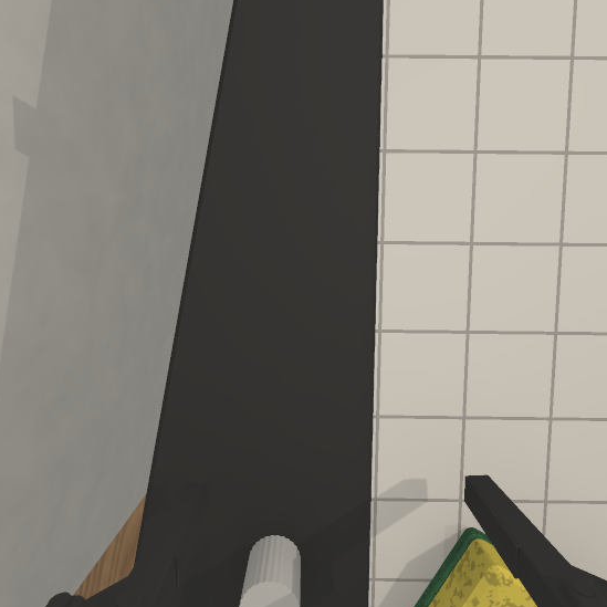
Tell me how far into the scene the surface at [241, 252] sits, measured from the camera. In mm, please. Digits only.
157
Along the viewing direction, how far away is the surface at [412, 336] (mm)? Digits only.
158
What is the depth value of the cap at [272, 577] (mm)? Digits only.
142
